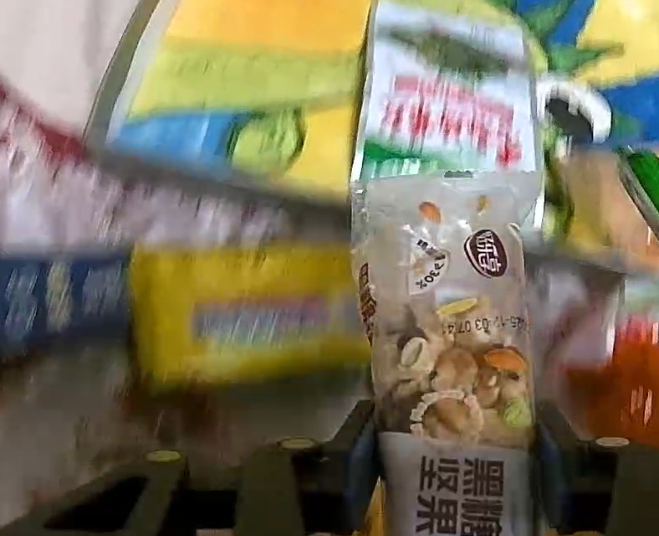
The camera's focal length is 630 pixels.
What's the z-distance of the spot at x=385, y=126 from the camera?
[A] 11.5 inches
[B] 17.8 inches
[A] 11.5 inches
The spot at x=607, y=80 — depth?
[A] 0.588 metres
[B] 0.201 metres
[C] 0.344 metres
[C] 0.344 metres
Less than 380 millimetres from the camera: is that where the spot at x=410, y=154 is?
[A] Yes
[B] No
[A] Yes
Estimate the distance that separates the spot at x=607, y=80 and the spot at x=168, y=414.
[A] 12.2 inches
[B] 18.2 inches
[A] 12.2 inches
